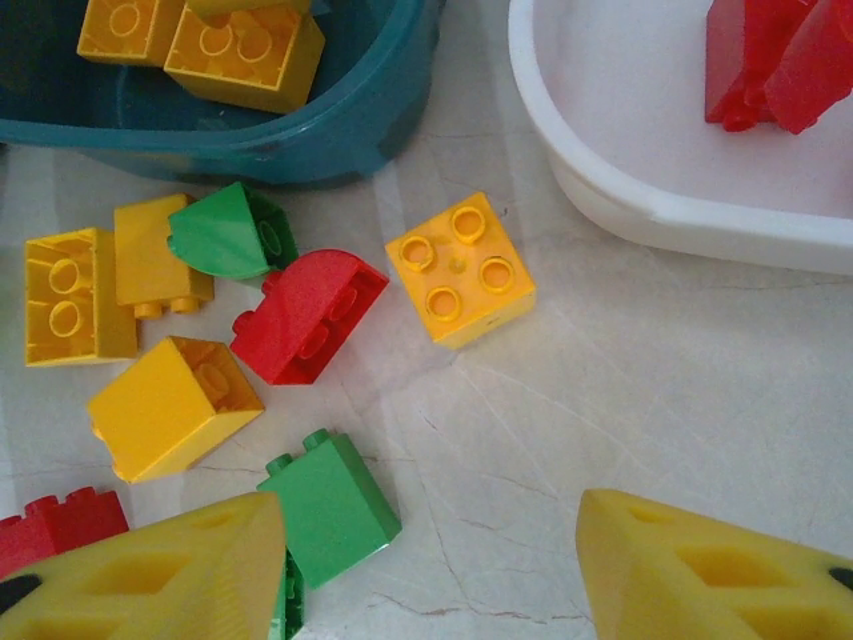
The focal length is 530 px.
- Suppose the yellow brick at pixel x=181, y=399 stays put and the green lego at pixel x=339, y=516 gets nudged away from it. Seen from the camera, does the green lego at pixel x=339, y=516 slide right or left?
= right
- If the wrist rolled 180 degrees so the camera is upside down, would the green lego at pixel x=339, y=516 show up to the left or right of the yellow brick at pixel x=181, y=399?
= left
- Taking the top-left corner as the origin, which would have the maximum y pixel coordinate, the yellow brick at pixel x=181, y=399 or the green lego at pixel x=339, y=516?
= the green lego
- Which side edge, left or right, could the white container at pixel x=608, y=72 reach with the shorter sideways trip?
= right
